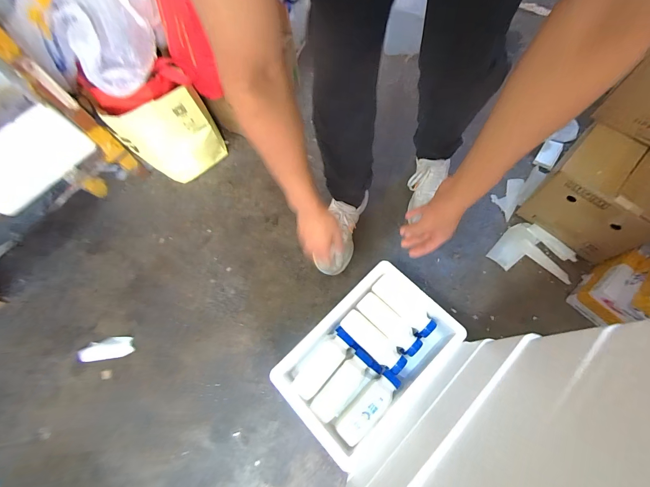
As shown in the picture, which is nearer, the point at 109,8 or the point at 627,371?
the point at 627,371

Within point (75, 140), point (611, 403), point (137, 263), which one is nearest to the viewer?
point (611, 403)

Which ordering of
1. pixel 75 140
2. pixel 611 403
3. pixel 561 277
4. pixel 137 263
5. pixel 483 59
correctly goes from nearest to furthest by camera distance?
pixel 611 403
pixel 483 59
pixel 561 277
pixel 137 263
pixel 75 140

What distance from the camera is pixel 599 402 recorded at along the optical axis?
0.645 feet

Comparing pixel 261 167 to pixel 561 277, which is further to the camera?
pixel 261 167

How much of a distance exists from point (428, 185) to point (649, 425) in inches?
26.49

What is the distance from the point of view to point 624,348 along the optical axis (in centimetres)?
21.4

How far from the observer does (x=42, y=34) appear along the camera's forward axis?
630 mm

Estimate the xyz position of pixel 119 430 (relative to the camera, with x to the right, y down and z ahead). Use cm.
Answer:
(-47.1, 43.0, 70.4)

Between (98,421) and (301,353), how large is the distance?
51.2 cm

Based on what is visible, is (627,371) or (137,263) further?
(137,263)

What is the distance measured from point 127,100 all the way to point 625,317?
46.03 inches

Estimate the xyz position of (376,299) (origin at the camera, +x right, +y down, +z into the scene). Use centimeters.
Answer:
(11.2, 12.2, 67.2)

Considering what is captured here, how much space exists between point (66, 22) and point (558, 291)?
4.047 ft

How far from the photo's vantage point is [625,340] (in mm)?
217

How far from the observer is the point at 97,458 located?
0.674 metres

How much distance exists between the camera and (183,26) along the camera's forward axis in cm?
61.3

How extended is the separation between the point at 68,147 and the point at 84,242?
0.359 meters

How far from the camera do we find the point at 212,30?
28.7cm

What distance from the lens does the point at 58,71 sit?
665mm

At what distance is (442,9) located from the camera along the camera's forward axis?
0.413m

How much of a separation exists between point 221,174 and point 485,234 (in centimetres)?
78.4

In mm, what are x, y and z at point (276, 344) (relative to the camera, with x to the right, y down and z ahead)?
(-116, 246, 746)
